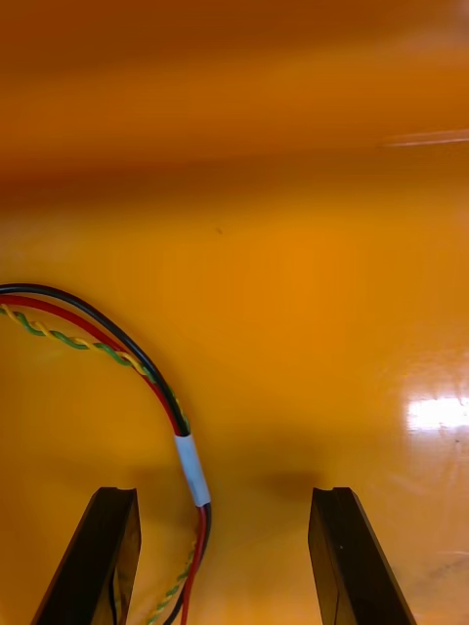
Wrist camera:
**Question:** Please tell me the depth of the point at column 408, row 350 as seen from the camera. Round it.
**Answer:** 9 cm

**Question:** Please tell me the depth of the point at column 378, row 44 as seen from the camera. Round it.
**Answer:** 7 cm

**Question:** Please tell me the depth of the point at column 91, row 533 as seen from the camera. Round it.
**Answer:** 8 cm

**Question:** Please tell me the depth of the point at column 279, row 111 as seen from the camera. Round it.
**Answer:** 7 cm

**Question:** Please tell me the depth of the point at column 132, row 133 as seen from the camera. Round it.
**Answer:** 8 cm

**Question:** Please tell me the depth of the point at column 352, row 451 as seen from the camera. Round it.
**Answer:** 10 cm

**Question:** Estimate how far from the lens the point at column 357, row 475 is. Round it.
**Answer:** 11 cm

